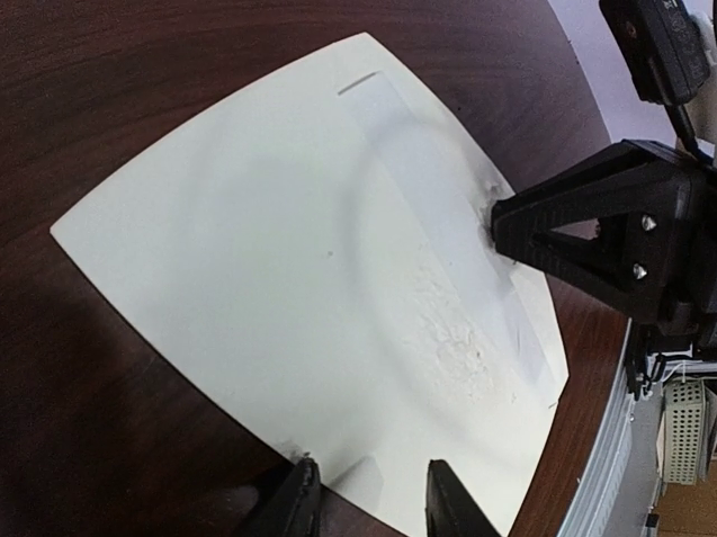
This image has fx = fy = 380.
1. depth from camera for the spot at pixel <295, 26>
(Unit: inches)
4.4 in
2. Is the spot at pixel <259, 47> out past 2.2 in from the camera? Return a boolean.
True
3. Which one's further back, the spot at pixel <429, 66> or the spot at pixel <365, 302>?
The spot at pixel <429, 66>
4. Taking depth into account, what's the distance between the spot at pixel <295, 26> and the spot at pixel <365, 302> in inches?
3.8 in
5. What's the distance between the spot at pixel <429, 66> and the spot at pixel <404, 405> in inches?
5.8 in
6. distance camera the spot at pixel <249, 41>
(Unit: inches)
4.0 in
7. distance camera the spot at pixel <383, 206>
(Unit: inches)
4.9 in
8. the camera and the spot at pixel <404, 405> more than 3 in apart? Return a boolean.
True
